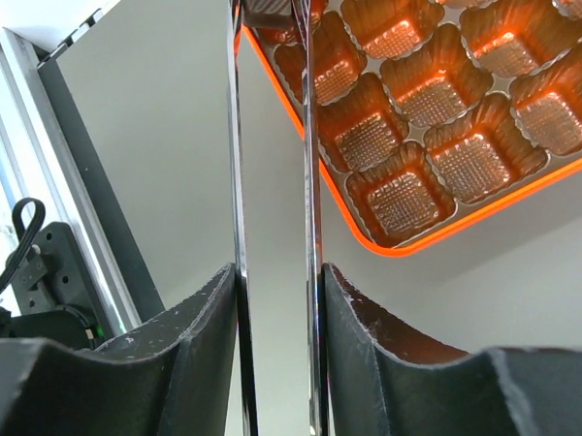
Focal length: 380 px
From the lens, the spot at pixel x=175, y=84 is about 295 millimetres away.
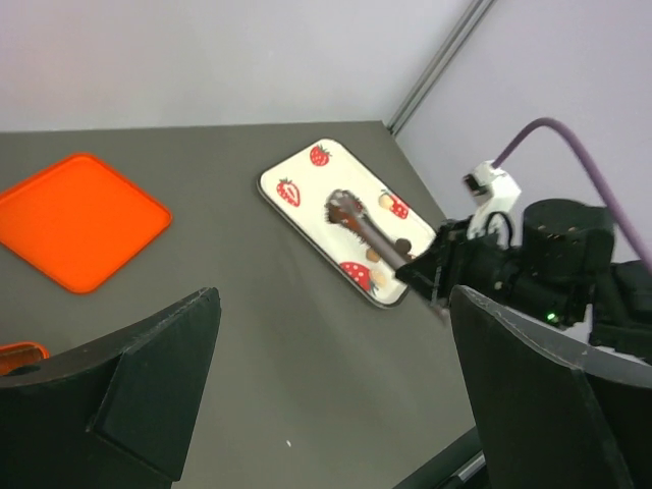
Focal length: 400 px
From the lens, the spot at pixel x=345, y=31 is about 736 millimetres away.
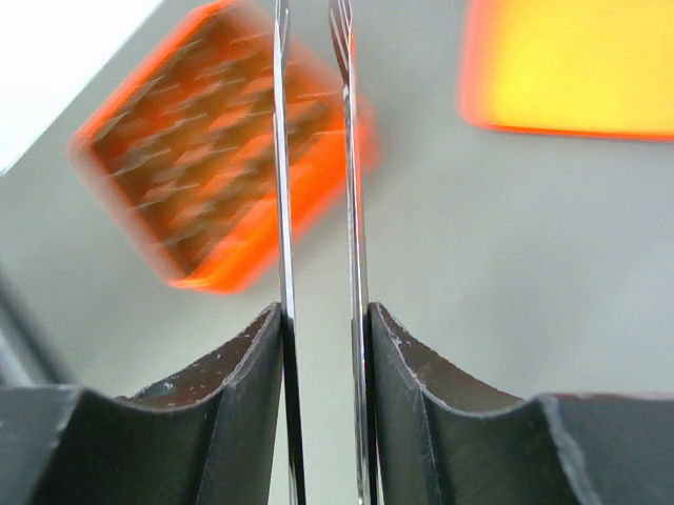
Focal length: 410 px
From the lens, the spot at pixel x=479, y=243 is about 313 millimetres away.
